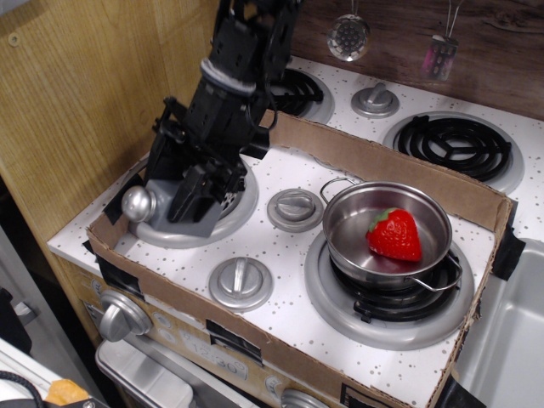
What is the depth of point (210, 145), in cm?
34.9
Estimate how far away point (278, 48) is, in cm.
33.5
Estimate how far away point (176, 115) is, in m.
0.373
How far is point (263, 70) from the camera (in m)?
0.335
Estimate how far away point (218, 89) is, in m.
0.338
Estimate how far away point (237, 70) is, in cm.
33.2
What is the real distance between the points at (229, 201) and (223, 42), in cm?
10.3
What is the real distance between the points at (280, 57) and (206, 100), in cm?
5.8
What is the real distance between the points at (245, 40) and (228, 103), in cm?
4.2
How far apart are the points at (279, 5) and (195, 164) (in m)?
0.120
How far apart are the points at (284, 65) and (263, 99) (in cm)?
2.7
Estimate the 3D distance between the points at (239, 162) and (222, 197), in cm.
2.6
